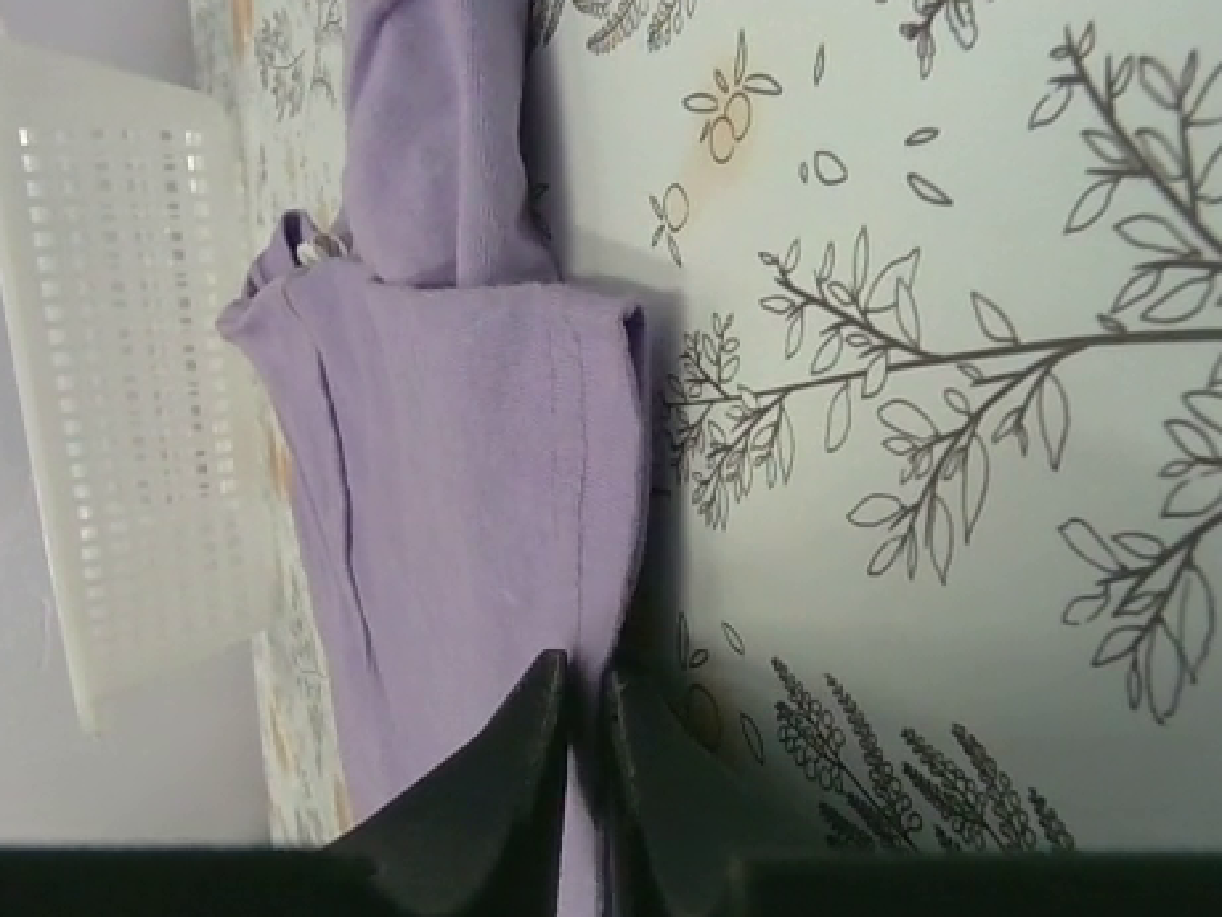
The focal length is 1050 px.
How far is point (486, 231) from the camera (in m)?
0.156
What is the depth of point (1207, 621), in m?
0.069
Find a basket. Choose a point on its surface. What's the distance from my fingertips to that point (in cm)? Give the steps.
Where the fingertips would meet: at (585, 668), depth ≈ 14.9 cm
Basket: at (107, 165), depth ≈ 44.9 cm
Ahead = object depth - fingertip depth = 44.9 - 14.9 = 30.0 cm
Right of the fingertips ≈ -21.0 cm
Down from the fingertips ≈ -17.9 cm
Straight-line distance = √(ahead² + right² + down²) = √(30.0² + (-21.0)² + (-17.9)²) = 40.8 cm
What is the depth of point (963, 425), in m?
0.087
